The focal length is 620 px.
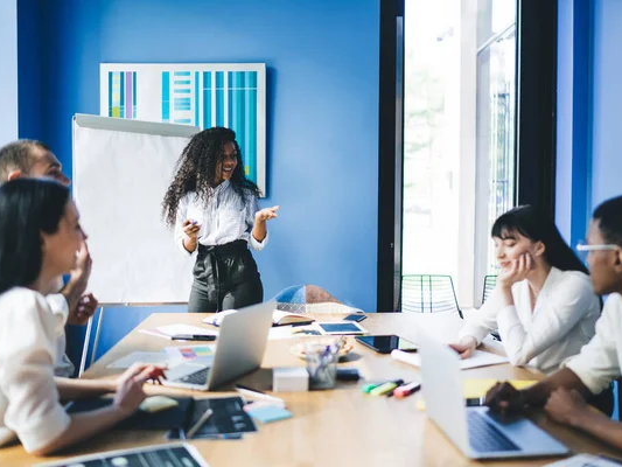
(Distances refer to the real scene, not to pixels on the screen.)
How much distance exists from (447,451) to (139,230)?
2.64m

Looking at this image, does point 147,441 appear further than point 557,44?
No

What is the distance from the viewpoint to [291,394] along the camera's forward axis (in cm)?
162

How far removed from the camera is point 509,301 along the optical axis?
2077 mm

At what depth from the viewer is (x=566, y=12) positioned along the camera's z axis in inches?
141

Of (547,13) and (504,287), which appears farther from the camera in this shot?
(547,13)

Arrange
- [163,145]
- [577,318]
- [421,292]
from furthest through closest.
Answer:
[421,292]
[163,145]
[577,318]

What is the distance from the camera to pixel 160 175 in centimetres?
353

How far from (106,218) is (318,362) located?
217 centimetres

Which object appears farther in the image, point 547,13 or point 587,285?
point 547,13

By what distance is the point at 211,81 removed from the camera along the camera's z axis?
3.78 m

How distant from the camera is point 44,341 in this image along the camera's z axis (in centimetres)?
117

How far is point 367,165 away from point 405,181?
0.97 feet

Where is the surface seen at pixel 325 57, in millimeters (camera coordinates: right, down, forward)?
(86, -1072, 3769)

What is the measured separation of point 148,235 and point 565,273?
7.58 feet

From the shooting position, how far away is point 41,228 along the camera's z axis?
1280 mm

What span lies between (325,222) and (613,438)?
8.90 ft

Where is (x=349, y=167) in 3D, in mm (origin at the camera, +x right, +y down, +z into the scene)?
(238, -407, 3810)

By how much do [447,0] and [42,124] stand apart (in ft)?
8.72

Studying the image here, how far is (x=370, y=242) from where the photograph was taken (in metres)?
3.84

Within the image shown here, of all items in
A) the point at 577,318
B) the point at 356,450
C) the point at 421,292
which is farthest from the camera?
the point at 421,292

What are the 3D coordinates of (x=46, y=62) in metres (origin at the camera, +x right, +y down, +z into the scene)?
(-1.61, -1.04, 3.80)

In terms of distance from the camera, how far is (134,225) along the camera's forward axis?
11.5ft
